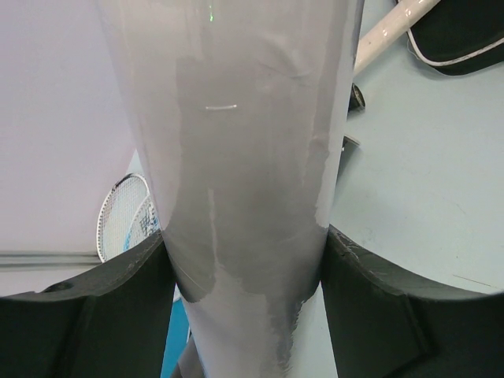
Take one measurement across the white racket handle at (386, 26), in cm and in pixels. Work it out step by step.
Physical size ≈ 2.4 cm
Endpoints: (381, 20), (397, 37)
Size in the image = √((397 − 381)² + (37 − 20)²) = 23 px
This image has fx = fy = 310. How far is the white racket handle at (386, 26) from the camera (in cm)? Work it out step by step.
Distance = focal length × physical size / size in the image = 310 × 2.4 / 23 = 32.3 cm
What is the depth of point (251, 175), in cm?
8.2
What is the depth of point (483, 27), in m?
0.262
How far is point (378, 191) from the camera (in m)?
0.318
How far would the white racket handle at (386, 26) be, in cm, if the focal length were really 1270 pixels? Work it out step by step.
Distance = focal length × physical size / size in the image = 1270 × 2.4 / 23 = 132.5 cm
